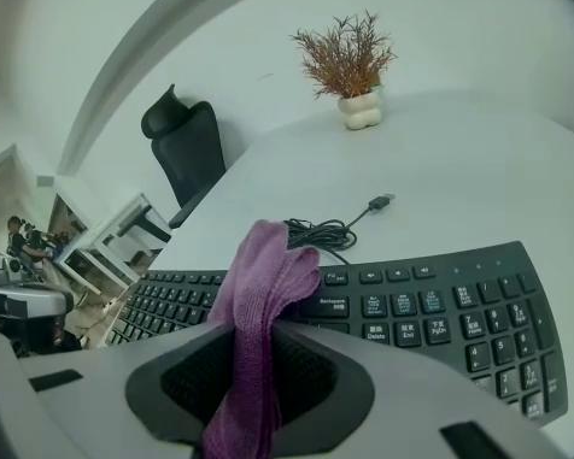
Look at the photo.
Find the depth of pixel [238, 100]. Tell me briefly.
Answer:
Roughly 28.3in from the viewpoint.
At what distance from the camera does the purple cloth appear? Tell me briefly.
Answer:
About 4.0in.
